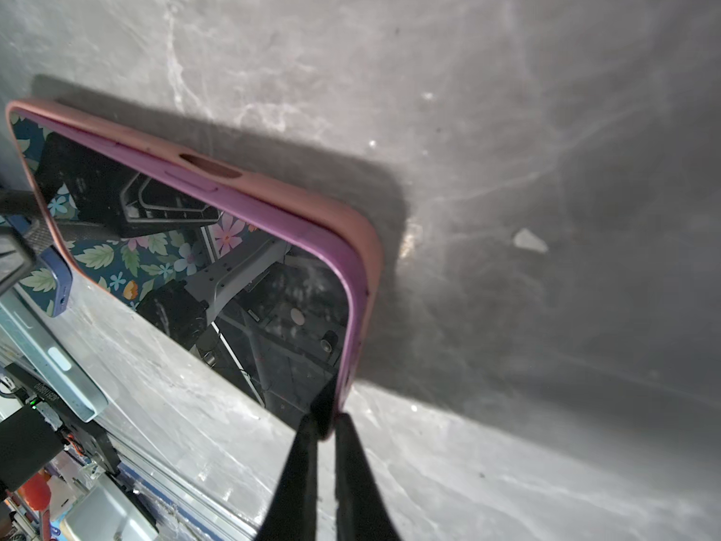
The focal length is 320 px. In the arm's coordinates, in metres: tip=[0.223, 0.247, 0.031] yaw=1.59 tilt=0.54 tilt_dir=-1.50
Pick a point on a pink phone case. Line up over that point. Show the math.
Pink phone case: pixel (331, 231)
Going straight down, the gripper lands at: (346, 380)
Error right in the image ≈ -0.001 m
Error up in the image ≈ 0.058 m
Image right, in the arm's axes = (cos(yaw), sin(yaw)) = (cos(1.59), sin(1.59)) = (-0.019, 1.000)
Image up, in the arm's axes = (-sin(yaw), cos(yaw)) = (-1.000, -0.019)
Move = error right · image right + error up · image up = -0.001 · (-0.019, 1.000) + 0.058 · (-1.000, -0.019) = (-0.058, -0.002) m
Target = tip + move = (0.223, 0.247) + (-0.058, -0.002) = (0.165, 0.245) m
Distance to move = √((-0.058)² + (-0.002)²) = 0.058 m
Lined up before moving (within 0.02 m)? 0.058 ≥ 0.02, so no
